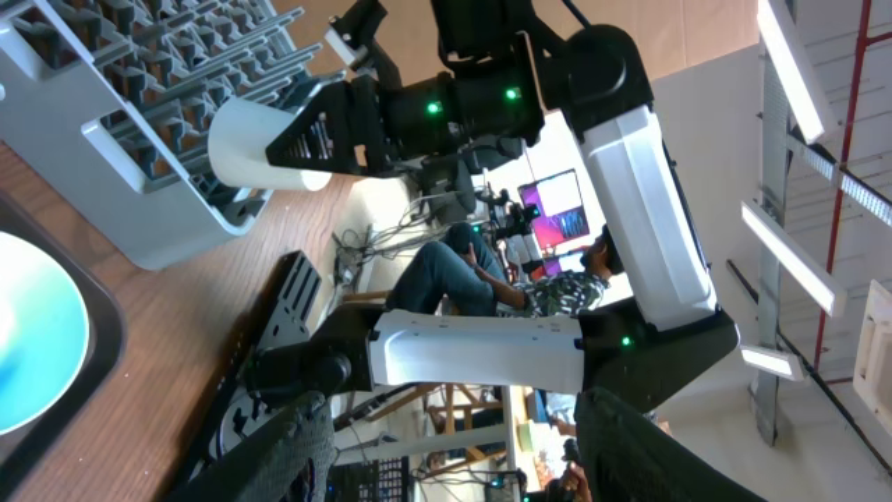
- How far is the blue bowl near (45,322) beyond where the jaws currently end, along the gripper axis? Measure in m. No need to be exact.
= 0.17
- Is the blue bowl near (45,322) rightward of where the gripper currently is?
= no
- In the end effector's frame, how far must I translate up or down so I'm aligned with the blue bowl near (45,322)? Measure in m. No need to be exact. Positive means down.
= 0.10
